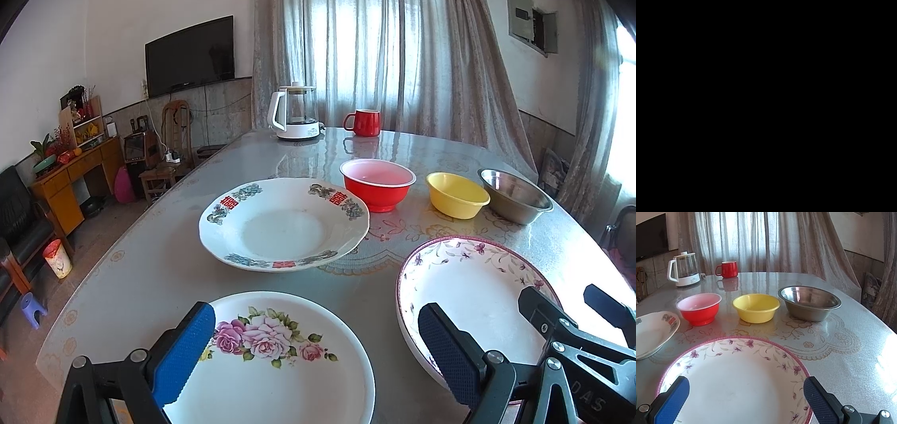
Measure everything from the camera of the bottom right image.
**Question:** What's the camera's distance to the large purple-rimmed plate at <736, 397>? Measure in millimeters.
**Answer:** The camera is 170 millimeters from the large purple-rimmed plate at <736, 397>.

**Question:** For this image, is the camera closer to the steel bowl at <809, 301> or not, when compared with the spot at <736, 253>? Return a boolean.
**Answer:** true

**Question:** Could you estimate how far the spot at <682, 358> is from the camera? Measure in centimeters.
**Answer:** I'd estimate 19.9 centimeters.

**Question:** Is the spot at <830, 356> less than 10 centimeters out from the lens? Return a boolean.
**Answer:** false

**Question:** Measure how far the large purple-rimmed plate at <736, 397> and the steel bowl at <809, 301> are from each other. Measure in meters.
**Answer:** Looks like 0.341 meters.

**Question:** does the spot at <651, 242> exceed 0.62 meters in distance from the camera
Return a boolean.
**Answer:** true

